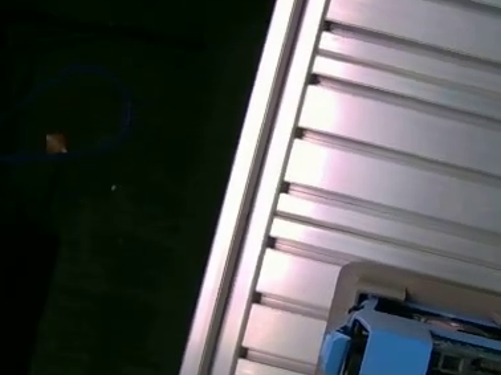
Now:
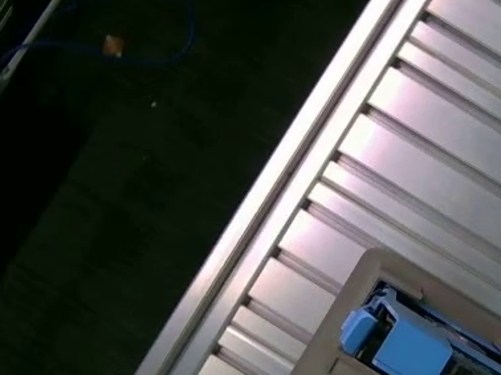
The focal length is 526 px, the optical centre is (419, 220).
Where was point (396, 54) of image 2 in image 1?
[311, 71]
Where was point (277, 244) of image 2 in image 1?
[255, 289]
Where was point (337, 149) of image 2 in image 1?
[283, 179]
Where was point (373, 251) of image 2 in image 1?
[348, 266]
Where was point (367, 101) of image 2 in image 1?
[297, 124]
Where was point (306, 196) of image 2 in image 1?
[268, 234]
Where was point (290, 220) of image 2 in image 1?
[260, 262]
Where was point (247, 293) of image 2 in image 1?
[241, 345]
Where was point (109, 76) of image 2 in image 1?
[61, 174]
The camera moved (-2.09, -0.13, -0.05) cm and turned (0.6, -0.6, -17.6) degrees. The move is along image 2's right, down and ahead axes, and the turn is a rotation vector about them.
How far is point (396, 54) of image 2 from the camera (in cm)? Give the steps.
In image 1: (311, 71)
Lens distortion: small
Corrected for the turn = (311, 71) rotated by (-0.6, 0.6, 17.6) degrees = (366, 52)
Disparity in x = 366 − 396 = -30 px
Pixels from centre = 366 − 419 = -53 px
Depth = (focal length × move right − pixels from centre × move ahead) / disparity = (526 × (-2.09) − (-53) × (-0.05)) / (-30) = (-1099.34 − 2.65) / (-30) = -1101.99 / (-30) = 36.7 cm
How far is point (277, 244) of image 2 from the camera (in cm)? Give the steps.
In image 1: (255, 289)
Lens distortion: small
Corrected for the turn = (255, 289) rotated by (-0.6, 0.6, 17.6) degrees = (247, 242)
Disparity in x = 247 − 277 = -30 px
Pixels from centre = 247 − 419 = -172 px
Depth = (focal length × move right − pixels from centre × move ahead) / disparity = (526 × (-2.09) − (-172) × (-0.05)) / (-30) = (-1099.34 − 8.6) / (-30) = -1107.94 / (-30) = 36.9 cm
